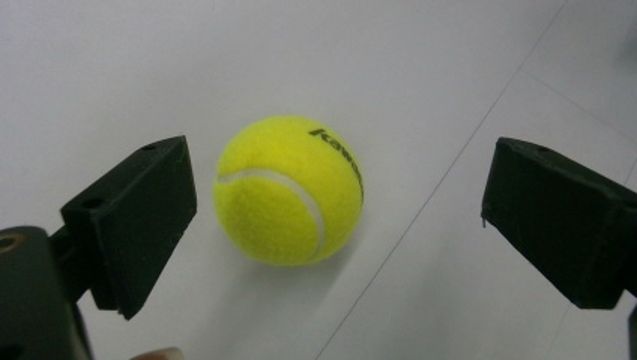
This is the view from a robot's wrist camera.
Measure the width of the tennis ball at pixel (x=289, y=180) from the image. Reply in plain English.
About 6.0 centimeters.

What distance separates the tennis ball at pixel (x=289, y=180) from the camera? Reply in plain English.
11.8 centimeters, roughly.

